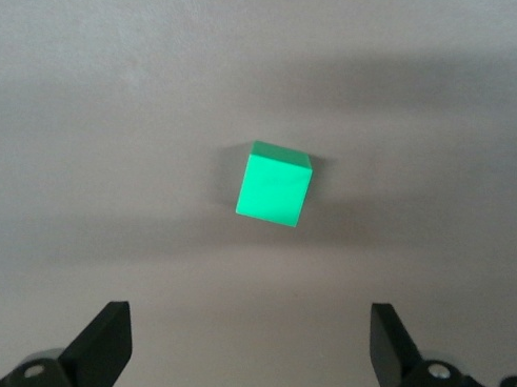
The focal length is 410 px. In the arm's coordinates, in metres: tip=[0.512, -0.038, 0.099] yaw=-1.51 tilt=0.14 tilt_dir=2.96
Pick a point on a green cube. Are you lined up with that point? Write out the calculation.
Green cube: at (277, 176)
Spot straight below the gripper: (265, 237)
Offset right in the picture ≈ 0.010 m
Offset up in the picture ≈ 0.048 m
Picture right, in the arm's axes = (cos(yaw), sin(yaw)) = (cos(-1.51), sin(-1.51)) = (0.061, -0.998)
Picture up, in the arm's axes = (-sin(yaw), cos(yaw)) = (0.998, 0.061)
Move = offset right × picture right + offset up × picture up = 0.010 × (0.061, -0.998) + 0.048 × (0.998, 0.061) = (0.049, -0.007) m
New position = tip + move = (0.512, -0.038) + (0.049, -0.007) = (0.561, -0.045) m
Length of the move = √(0.049² + (-0.007)²) = 0.049 m
Lined up (within 0.02 m)? 0.049 ≥ 0.02, so no
